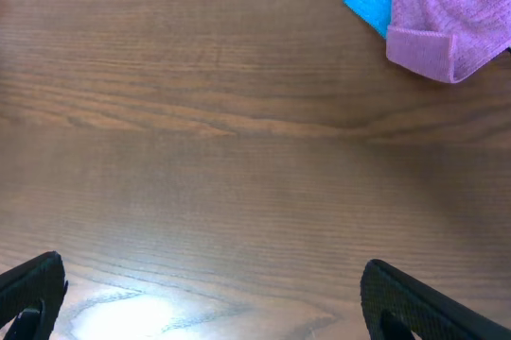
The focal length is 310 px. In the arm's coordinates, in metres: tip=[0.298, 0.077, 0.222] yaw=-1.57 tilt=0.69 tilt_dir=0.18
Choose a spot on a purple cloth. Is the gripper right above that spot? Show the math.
Purple cloth: pixel (448, 36)
Spot straight below the gripper: (243, 256)
Error right in the image ~ 0.205 m
Error up in the image ~ 0.212 m
Image right, in the arm's axes = (cos(yaw), sin(yaw)) = (cos(-1.57), sin(-1.57)) = (0.001, -1.000)
Image up, in the arm's axes = (-sin(yaw), cos(yaw)) = (1.000, 0.001)
Move = error right * image right + error up * image up = 0.205 * (0.001, -1.000) + 0.212 * (1.000, 0.001) = (0.212, -0.205) m
Goal = tip + move = (0.298, 0.077) + (0.212, -0.205) = (0.510, -0.128) m
Distance to move = sqrt(0.212**2 + (-0.205)**2) = 0.295 m
Lined up (within 0.02 m)? 0.295 >= 0.02, so no
